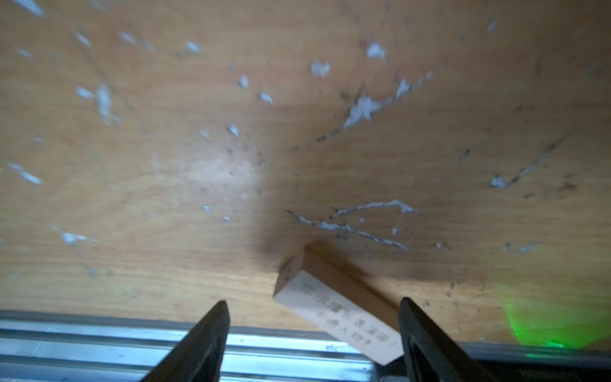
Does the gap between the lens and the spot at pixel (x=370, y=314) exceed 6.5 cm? yes
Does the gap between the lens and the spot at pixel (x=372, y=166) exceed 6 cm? yes
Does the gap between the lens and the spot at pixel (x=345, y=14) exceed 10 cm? no
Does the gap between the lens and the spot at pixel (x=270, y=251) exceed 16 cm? no
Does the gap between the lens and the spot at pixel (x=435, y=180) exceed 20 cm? no
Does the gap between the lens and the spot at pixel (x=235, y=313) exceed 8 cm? yes
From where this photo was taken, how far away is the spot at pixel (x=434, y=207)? 9.1 cm
